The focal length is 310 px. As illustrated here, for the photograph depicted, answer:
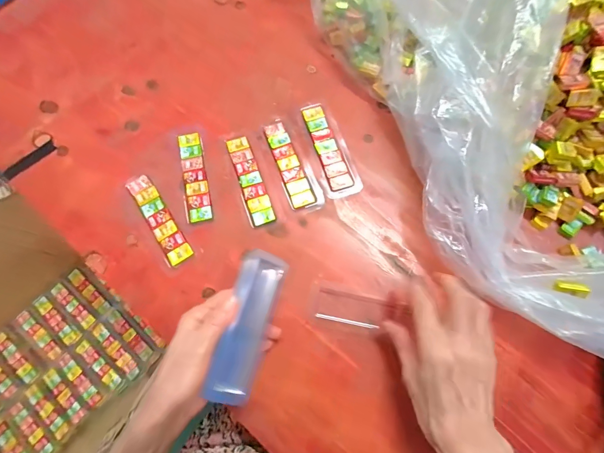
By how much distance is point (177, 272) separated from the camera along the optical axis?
0.35m

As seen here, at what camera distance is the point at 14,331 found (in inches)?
25.96

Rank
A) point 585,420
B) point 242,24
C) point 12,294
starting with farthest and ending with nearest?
1. point 12,294
2. point 242,24
3. point 585,420

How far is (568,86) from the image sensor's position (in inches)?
13.43

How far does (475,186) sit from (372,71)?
0.21 m

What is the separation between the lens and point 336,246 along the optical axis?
14.25 inches

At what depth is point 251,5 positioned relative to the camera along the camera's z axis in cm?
48.3

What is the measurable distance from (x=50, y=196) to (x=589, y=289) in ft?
1.99

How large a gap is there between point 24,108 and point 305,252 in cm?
43.7

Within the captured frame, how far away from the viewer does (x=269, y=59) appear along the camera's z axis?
18.06 inches

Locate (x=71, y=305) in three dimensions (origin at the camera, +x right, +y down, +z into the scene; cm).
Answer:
(-49.7, 16.9, 67.7)

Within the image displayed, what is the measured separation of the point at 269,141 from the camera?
0.40m

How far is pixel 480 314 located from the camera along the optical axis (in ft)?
0.87

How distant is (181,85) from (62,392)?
0.63 meters

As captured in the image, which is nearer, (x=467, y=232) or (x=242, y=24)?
(x=467, y=232)

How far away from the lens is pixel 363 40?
17.04 inches

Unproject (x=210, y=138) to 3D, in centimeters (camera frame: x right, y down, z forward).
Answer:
(-11.8, -11.3, 40.4)

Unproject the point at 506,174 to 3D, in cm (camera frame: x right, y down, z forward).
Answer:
(20.8, -5.3, 32.0)

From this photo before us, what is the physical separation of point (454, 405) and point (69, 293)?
2.494 ft

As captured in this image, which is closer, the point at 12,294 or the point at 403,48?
the point at 403,48

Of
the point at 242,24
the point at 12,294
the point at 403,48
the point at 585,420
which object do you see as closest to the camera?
the point at 585,420

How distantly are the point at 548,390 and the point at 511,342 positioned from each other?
2.15 inches

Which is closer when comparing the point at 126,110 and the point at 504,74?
the point at 504,74
